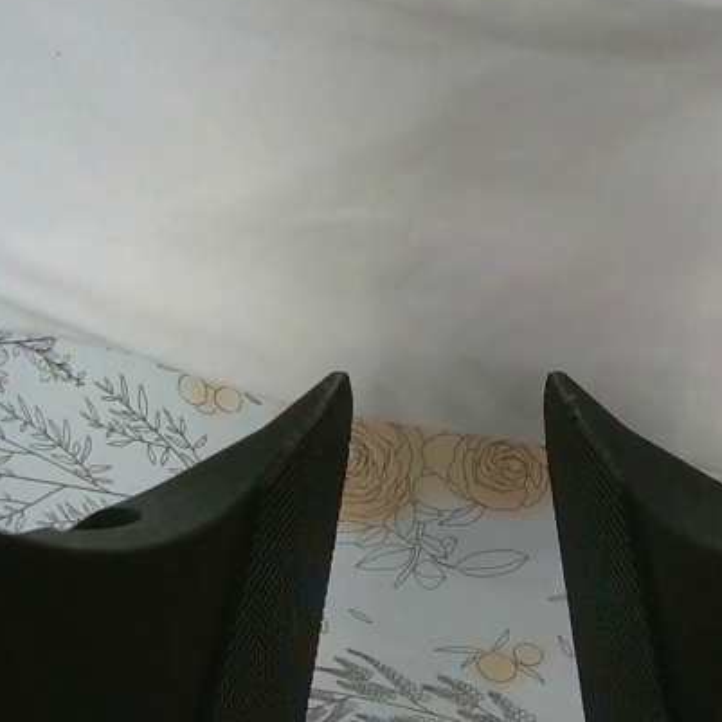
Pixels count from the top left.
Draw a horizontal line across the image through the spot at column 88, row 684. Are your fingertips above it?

yes

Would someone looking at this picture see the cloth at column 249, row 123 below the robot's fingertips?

no

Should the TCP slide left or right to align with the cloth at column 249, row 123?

left

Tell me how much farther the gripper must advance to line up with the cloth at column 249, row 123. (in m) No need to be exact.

0.06 m

